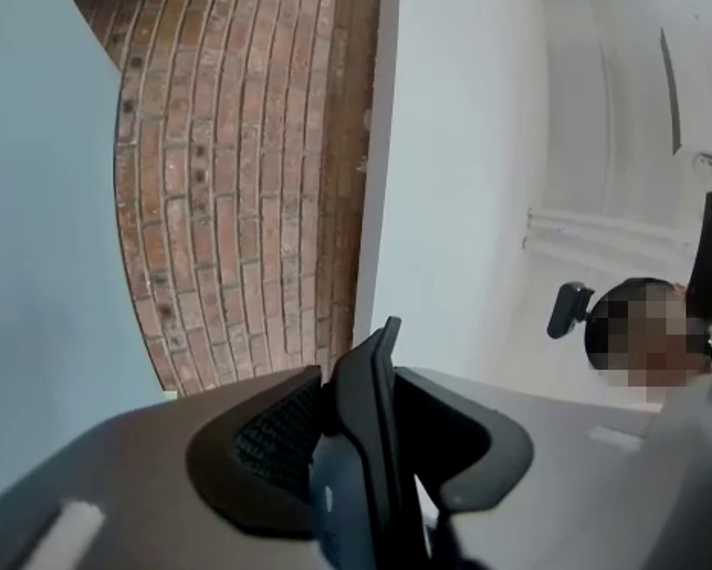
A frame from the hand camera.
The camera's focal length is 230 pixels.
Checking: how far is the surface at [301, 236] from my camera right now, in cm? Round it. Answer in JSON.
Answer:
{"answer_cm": 67}
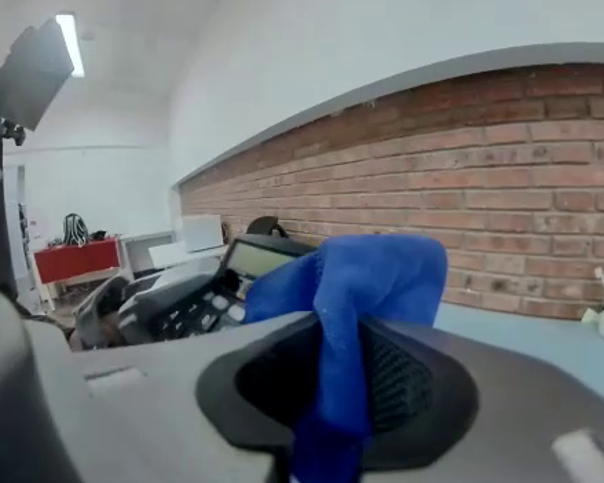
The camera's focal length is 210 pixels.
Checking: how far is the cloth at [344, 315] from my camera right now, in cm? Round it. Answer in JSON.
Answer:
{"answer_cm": 10}
